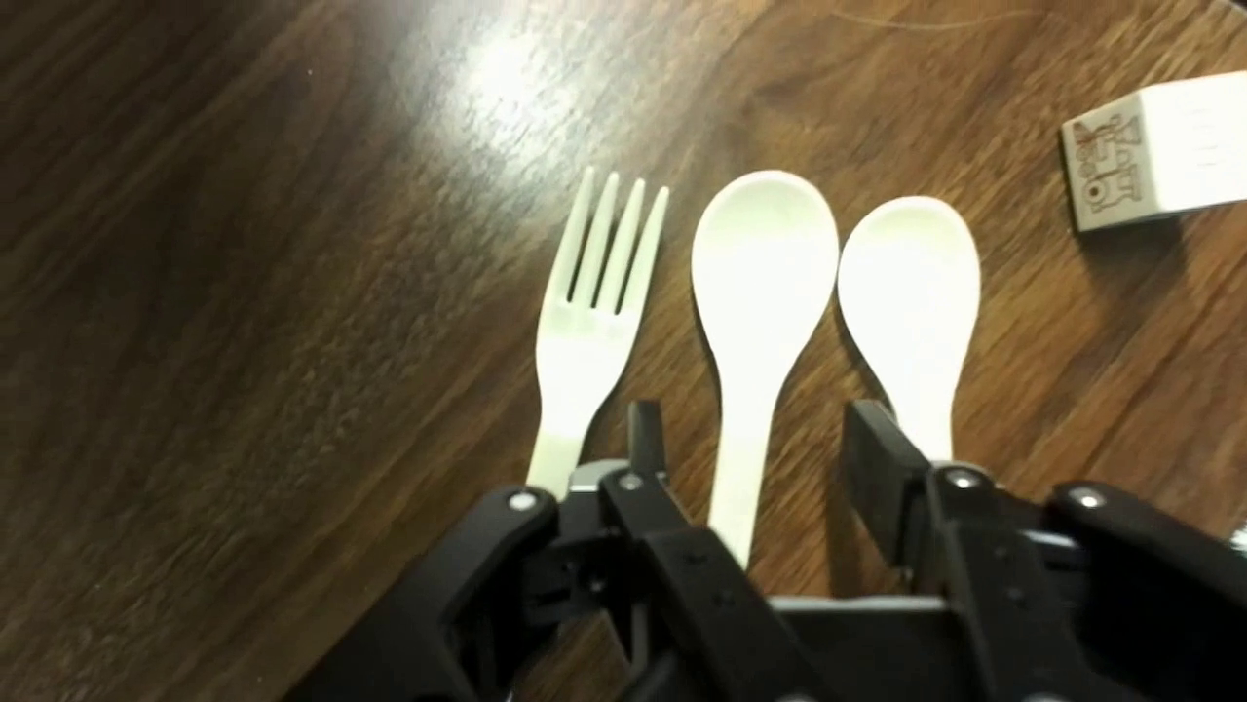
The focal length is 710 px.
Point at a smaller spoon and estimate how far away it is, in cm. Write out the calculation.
Pixel: (910, 284)
Endpoints: (841, 311), (971, 335)
Apparent size = sqrt((971 - 841)^2 + (335 - 311)^2) = 132 px
Actual size ≈ 3.5 cm
Distance from the camera = focal length * actual size / apparent size = 710 * 3.5 / 132 = 18.8 cm
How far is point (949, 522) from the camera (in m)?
0.109
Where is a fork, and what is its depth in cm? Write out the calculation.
Pixel: (585, 352)
Endpoints: (539, 321), (633, 346)
Apparent size = sqrt((633 - 539)^2 + (346 - 321)^2) = 97 px
Actual size ≈ 2.5 cm
Distance from the camera = focal length * actual size / apparent size = 710 * 2.5 / 97 = 18.3 cm
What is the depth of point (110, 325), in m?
0.172
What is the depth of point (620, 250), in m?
0.180
